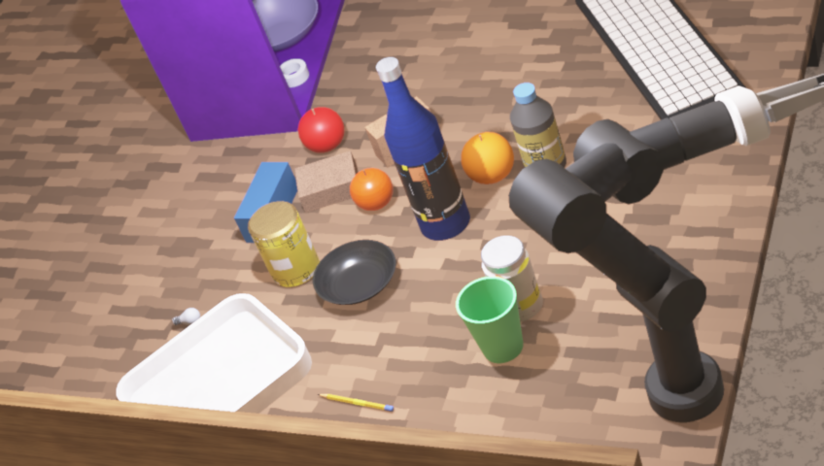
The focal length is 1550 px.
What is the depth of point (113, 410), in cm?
169.6
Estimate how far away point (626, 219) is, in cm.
215.4
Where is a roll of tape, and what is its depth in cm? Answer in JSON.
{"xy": [298, 75], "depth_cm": 254.6}
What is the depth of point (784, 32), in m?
2.338
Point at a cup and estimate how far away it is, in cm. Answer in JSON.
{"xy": [492, 317], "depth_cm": 205.2}
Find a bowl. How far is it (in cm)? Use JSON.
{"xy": [354, 272], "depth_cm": 222.3}
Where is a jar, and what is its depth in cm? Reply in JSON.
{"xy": [515, 271], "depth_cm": 200.8}
